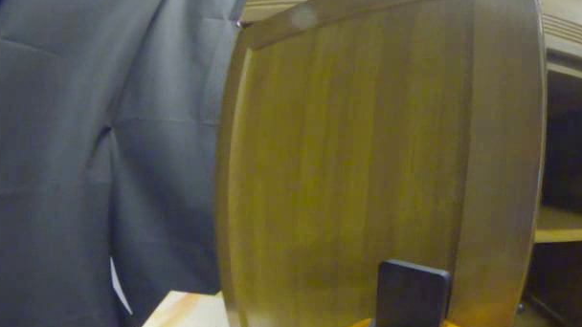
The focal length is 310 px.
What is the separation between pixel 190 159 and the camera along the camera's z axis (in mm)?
899

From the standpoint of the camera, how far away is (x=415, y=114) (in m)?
0.142

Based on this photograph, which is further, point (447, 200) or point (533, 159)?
point (447, 200)

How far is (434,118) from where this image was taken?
5.31 inches

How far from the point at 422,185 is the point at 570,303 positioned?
0.583 m

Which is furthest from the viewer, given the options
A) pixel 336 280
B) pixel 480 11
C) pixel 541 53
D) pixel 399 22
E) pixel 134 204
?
pixel 134 204

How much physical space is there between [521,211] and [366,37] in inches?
5.45

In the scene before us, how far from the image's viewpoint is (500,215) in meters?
0.104

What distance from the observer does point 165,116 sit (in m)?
0.900

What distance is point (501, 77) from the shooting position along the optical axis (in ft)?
0.343

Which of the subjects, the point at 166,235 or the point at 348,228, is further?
the point at 166,235

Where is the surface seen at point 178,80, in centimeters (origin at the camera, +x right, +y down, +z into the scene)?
(-38.2, -29.3, 91.6)

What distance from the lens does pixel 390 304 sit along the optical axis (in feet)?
0.367

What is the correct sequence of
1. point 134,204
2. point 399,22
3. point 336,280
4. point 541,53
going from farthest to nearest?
point 134,204 → point 336,280 → point 399,22 → point 541,53

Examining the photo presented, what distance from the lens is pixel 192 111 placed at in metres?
0.913

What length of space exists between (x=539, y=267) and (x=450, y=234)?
25.82 inches

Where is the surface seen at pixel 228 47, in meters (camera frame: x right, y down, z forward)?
(-0.234, -0.424, 0.939)

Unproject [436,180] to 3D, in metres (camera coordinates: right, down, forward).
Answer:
(0.069, 0.009, 0.133)

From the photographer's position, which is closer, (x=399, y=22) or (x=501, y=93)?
(x=501, y=93)

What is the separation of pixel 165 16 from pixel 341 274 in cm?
114.1

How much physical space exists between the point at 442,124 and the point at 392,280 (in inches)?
3.39

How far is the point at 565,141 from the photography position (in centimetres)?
44.7

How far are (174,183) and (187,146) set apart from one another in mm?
126
